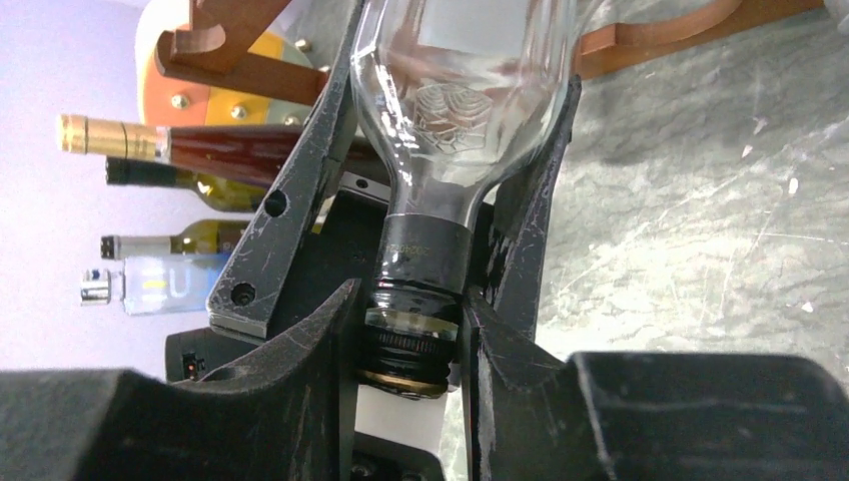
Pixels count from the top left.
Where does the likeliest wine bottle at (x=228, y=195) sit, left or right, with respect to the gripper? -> left
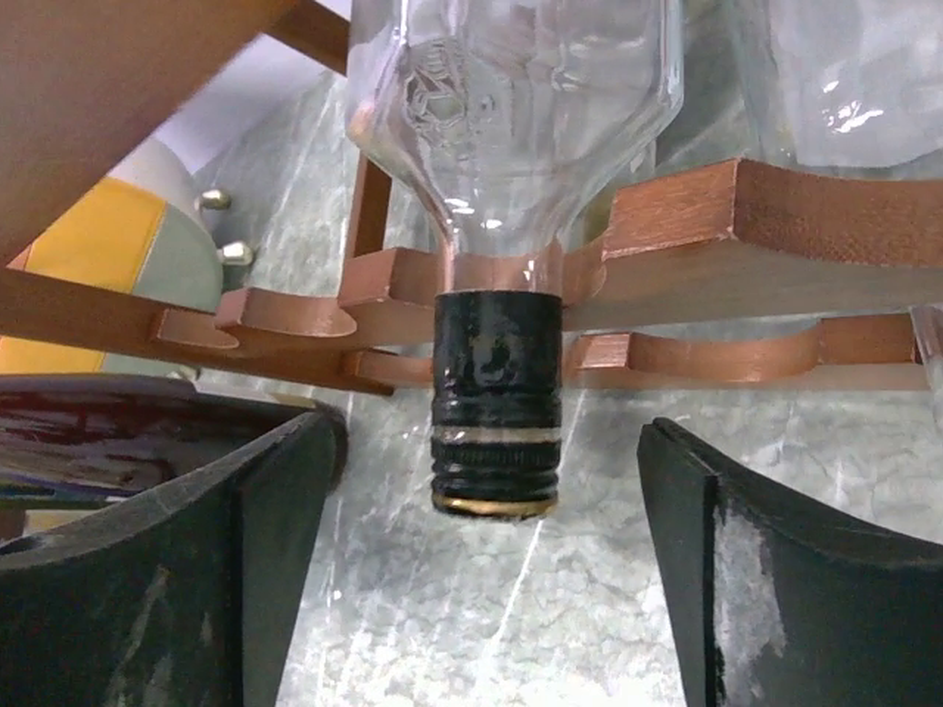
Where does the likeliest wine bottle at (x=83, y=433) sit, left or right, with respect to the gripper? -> left
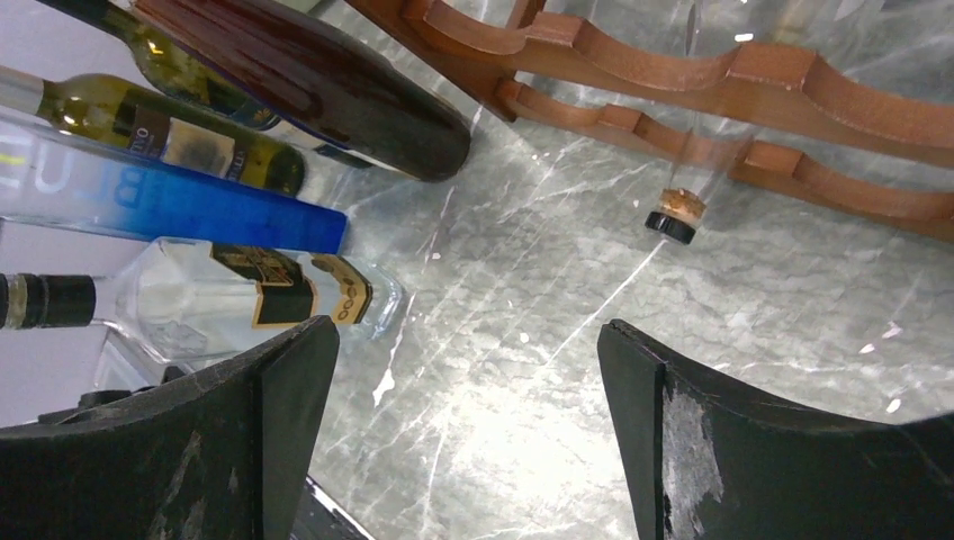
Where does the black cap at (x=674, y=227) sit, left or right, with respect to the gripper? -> right
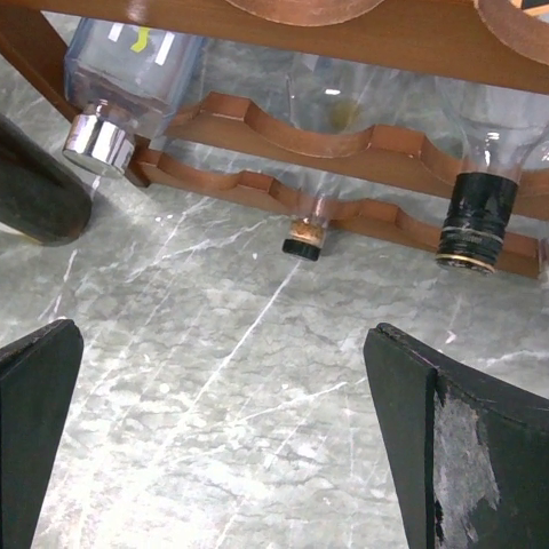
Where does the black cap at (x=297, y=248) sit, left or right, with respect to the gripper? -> right
